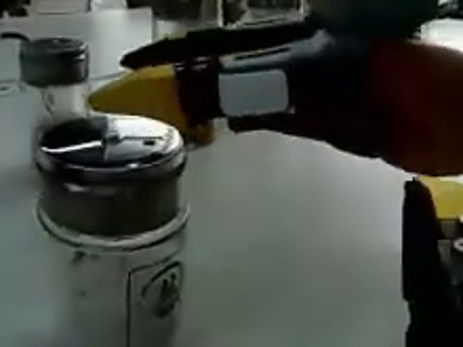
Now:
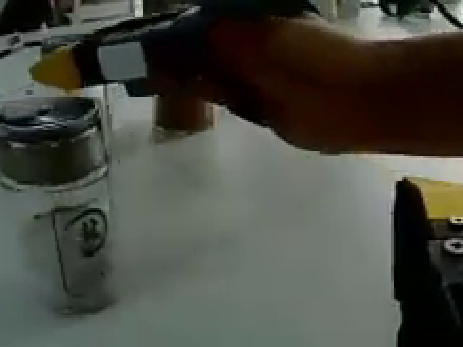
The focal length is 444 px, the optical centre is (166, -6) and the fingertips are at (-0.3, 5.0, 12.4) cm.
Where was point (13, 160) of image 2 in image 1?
[70, 205]
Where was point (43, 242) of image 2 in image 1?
[99, 300]
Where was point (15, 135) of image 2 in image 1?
[77, 175]
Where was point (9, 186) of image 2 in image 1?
[54, 231]
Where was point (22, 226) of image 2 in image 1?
[65, 277]
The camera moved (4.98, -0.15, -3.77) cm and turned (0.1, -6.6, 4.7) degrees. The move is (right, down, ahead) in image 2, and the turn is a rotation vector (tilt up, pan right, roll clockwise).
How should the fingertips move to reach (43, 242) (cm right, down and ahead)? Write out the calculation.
Match in image 1: (99, 300)
Lens distortion: too large to triangulate
Depth ≈ 14.6 cm
Right of the camera ≈ -4.7 cm
Down from the camera ≈ 9.5 cm
From the fingertips = (right, down, depth) - fingertips = (-4.7, 9.5, 14.6) - (-0.3, 5.0, 12.4) = (-4.4, 4.5, 2.2) cm
Between the fingers? no
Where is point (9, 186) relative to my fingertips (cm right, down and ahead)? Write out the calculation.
Match in image 1: (54, 231)
Lens distortion: too large to triangulate
Depth ≈ 14.8 cm
Right of the camera ≈ -5.9 cm
Down from the camera ≈ 7.2 cm
From the fingertips = (right, down, depth) - fingertips = (-5.9, 7.2, 14.8) - (-0.3, 5.0, 12.4) = (-5.6, 2.2, 2.4) cm
Between the fingers? no
